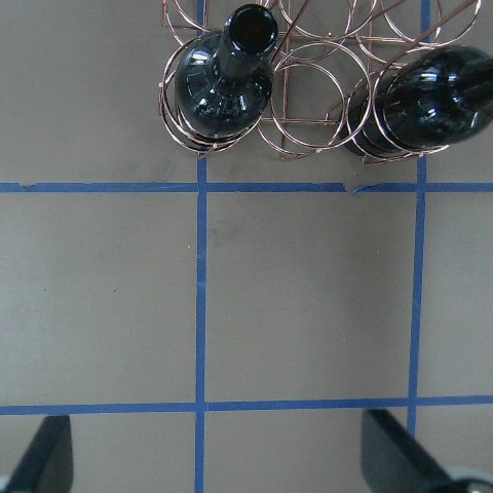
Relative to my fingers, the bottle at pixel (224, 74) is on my right.
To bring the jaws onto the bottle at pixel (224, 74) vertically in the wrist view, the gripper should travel 152 millimeters up.
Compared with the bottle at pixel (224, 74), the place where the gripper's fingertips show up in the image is lower.
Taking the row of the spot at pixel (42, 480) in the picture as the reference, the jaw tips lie above it.
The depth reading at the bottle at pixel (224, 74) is 293 millimeters.
